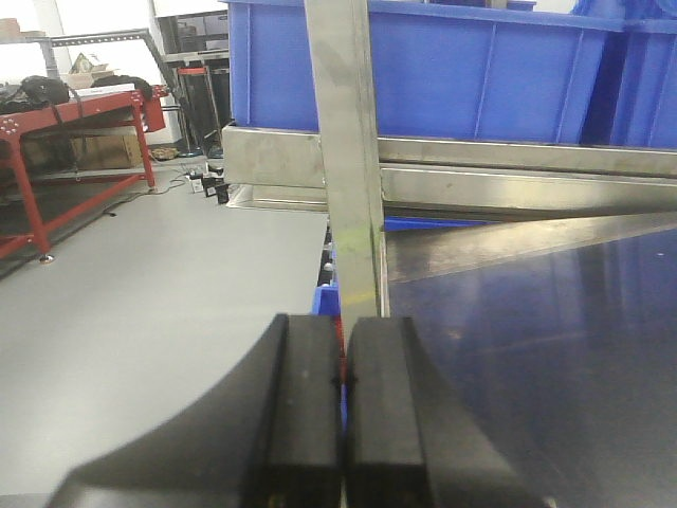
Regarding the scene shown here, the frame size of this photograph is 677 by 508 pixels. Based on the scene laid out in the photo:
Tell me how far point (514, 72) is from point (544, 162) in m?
0.114

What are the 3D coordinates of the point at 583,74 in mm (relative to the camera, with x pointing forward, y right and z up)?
(630, 305, 186)

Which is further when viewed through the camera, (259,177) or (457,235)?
(259,177)

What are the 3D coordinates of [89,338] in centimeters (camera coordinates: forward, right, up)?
(192.2, -86.3, -38.9)

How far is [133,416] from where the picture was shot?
1.468 meters

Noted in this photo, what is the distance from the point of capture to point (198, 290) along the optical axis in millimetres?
2224

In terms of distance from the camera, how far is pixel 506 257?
511mm

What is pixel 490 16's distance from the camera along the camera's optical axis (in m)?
0.613

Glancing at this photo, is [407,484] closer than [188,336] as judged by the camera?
Yes

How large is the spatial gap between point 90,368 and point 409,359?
186.2 cm

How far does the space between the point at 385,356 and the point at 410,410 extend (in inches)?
0.60

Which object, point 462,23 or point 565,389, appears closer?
point 565,389

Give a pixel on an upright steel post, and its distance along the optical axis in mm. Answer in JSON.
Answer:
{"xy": [350, 160], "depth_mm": 592}

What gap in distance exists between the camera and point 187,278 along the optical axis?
2.346m

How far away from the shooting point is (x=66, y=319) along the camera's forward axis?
2.087m

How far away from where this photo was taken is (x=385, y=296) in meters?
0.471

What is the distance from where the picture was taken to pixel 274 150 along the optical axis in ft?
2.111

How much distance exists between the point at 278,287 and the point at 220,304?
0.247m
